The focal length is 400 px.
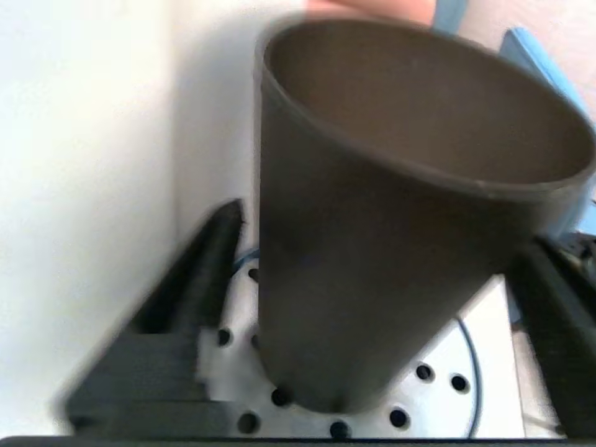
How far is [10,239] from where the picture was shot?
0.263 ft

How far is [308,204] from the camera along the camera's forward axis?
10.0cm

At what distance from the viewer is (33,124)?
0.226 ft

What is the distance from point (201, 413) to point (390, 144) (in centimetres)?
12.2

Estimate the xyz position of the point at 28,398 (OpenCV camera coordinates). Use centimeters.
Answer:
(-7.4, 4.9, 11.7)

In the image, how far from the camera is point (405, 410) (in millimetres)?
151

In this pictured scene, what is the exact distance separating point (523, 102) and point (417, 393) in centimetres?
11.5

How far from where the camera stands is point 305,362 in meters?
0.135

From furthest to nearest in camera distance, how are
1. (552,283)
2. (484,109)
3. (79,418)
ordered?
(484,109) → (552,283) → (79,418)

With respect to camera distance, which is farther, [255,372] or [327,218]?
[255,372]

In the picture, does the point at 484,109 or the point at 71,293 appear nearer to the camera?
the point at 71,293

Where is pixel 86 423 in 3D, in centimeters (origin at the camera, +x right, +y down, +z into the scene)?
(-4.3, 4.0, 8.4)

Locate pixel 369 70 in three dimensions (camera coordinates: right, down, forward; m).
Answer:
(0.026, -0.056, 0.147)

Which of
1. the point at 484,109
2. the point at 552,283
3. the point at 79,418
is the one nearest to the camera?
the point at 79,418

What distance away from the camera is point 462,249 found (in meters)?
0.082

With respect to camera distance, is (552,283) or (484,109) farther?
(484,109)

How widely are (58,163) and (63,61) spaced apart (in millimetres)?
19

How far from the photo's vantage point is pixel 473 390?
0.525 ft

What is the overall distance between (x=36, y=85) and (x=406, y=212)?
0.069 metres

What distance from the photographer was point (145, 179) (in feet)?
0.298

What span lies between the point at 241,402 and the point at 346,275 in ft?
0.231

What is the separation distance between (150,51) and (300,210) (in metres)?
0.048

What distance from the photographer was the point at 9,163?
7.1cm
